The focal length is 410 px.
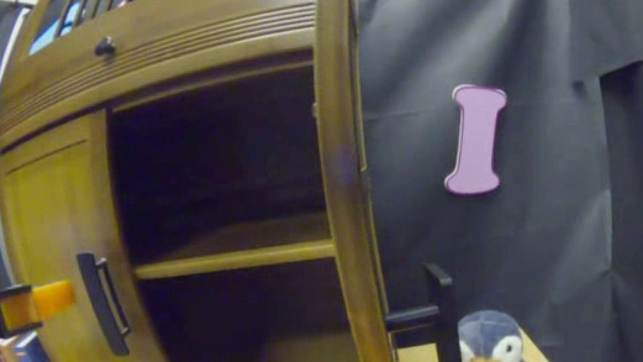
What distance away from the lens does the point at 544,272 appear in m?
0.916

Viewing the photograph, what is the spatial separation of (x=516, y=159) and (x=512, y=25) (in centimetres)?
43.6

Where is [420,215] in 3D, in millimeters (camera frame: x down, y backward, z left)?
(101, -993, -253)

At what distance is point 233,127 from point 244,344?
1.494ft

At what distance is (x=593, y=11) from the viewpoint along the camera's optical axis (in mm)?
735

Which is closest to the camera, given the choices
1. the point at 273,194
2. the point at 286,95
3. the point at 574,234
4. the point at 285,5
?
the point at 285,5

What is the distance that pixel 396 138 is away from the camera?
99.3 centimetres

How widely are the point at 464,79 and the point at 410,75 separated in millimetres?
140

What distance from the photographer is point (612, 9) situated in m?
0.635

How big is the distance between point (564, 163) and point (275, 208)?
73.8 cm

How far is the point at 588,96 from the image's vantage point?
876mm

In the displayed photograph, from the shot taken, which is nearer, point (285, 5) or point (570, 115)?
point (285, 5)

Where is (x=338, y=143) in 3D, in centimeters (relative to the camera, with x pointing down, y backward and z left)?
(-1.4, -13.3, -0.5)

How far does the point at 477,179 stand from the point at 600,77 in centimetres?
44.3

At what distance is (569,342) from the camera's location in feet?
2.816

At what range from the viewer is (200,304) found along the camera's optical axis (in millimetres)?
796

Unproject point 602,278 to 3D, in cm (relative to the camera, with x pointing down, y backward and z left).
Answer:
(28.4, -81.5, -72.6)

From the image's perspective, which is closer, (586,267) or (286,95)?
(286,95)

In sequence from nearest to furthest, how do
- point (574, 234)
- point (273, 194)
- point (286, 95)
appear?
point (286, 95), point (273, 194), point (574, 234)

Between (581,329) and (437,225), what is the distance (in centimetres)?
53.5

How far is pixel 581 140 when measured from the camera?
876mm

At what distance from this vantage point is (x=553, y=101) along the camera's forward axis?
0.906 m

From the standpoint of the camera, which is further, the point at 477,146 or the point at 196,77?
the point at 477,146
